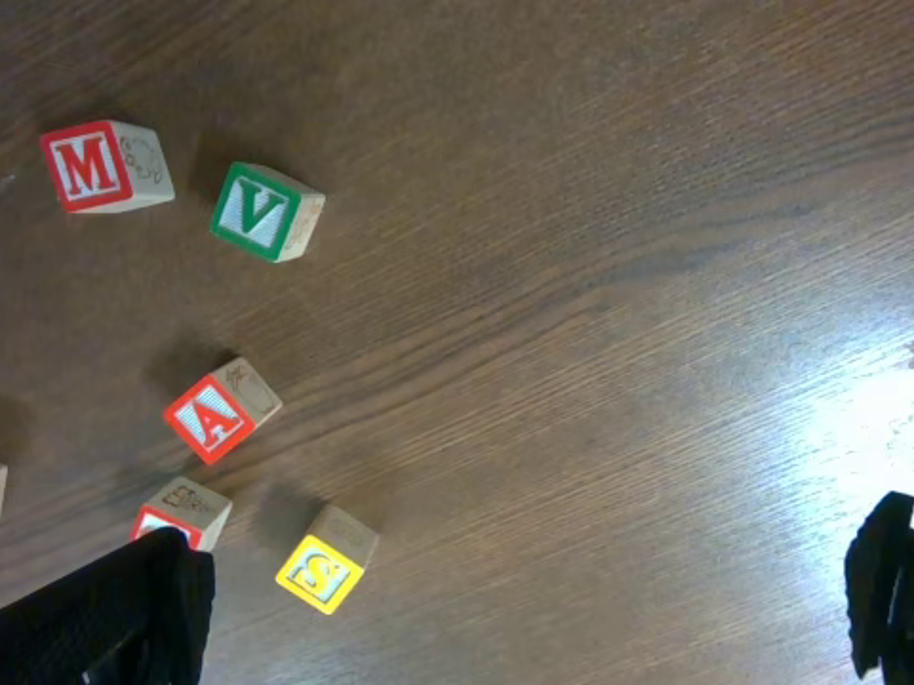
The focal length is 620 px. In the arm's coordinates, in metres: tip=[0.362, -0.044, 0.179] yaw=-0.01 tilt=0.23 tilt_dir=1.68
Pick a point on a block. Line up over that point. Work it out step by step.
Block: pixel (103, 153)
Spot straight below the gripper: (510, 334)
Error right in the picture: about -0.157 m
Error up in the picture: about 0.076 m
Picture right, in the arm's axes = (cos(yaw), sin(yaw)) = (cos(-0.01), sin(-0.01)) = (1.000, -0.010)
Picture up, in the arm's axes = (-sin(yaw), cos(yaw)) = (0.010, 1.000)
Move = error right * picture right + error up * picture up = -0.157 * (1.000, -0.010) + 0.076 * (0.010, 1.000) = (-0.156, 0.078) m
Goal = tip + move = (0.362, -0.044) + (-0.156, 0.078) = (0.206, 0.034) m
Distance to move = sqrt((-0.156)^2 + 0.078^2) = 0.174 m
Lined up to begin with (within 0.02 m)? 0.174 >= 0.02, so no
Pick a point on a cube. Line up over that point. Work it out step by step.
Cube: pixel (318, 577)
Spot straight below the gripper: (510, 334)
Error right in the picture: about -0.084 m
Error up in the picture: about -0.106 m
Picture right, in the arm's axes = (cos(yaw), sin(yaw)) = (cos(-0.01), sin(-0.01)) = (1.000, -0.010)
Picture up, in the arm's axes = (-sin(yaw), cos(yaw)) = (0.010, 1.000)
Move = error right * picture right + error up * picture up = -0.084 * (1.000, -0.010) + (-0.106) * (0.010, 1.000) = (-0.085, -0.105) m
Goal = tip + move = (0.362, -0.044) + (-0.085, -0.105) = (0.277, -0.149) m
Distance to move = sqrt((-0.085)^2 + (-0.105)^2) = 0.135 m
Lined up to begin with (within 0.02 m)? 0.135 >= 0.02, so no
